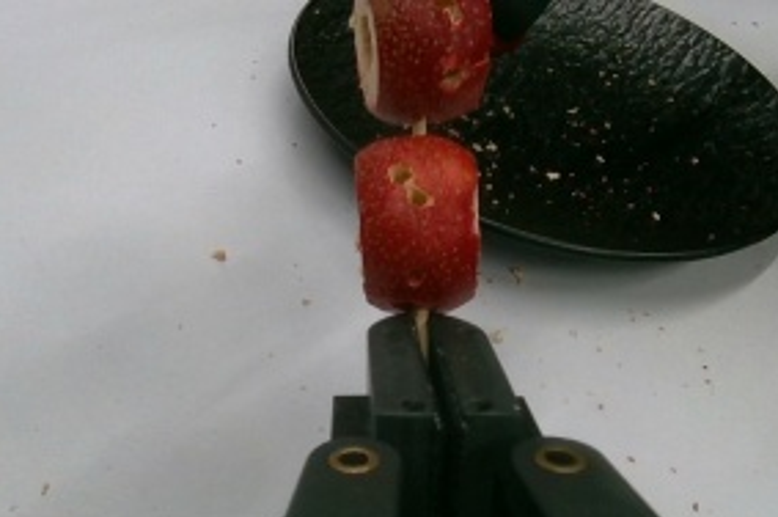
What is the length of the fruit at (413, 169) at its widest or tallest, whichever is longer? Tell me briefly.

Estimated 2.6 cm.

I'm curious how wide the fruit at (413, 169) is. Tell me briefly.

About 1.7 cm.

Distance of the round black plate at (633, 136) from the lens? Tell me briefly.

Somewhere near 24.4 cm.

what is distance of the fruit at (413, 169) to the camera
Tell me briefly.

That's 8.4 cm.

